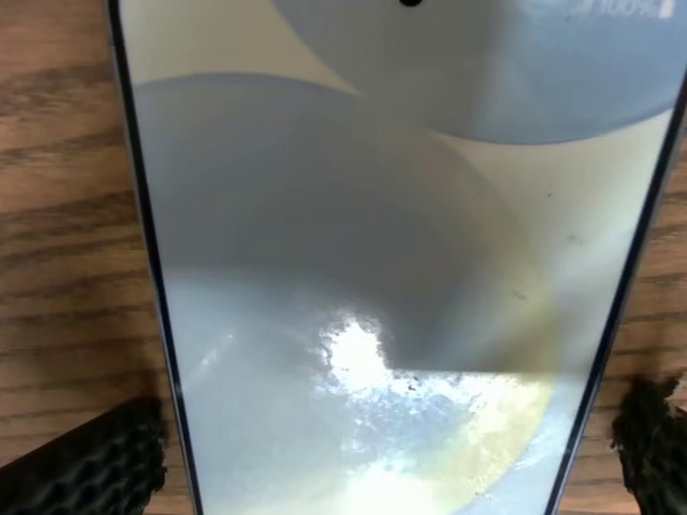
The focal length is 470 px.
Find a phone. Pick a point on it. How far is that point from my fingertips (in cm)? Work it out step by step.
Where the fingertips would meet: pixel (373, 422), depth ≈ 9.5 cm
Phone: pixel (400, 152), depth ≈ 7.0 cm
Forward = object depth − fingertip depth = 7.0 − 9.5 = -2.5 cm
Right of the fingertips ≈ 0.4 cm
Down from the fingertips ≈ -5.0 cm
Straight-line distance = √(forward² + right² + down²) = √((-2.5)² + 0.4² + (-5.0)²) = 5.6 cm
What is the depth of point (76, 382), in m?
0.093
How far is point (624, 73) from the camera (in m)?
0.066
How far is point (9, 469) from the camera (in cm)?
6.1
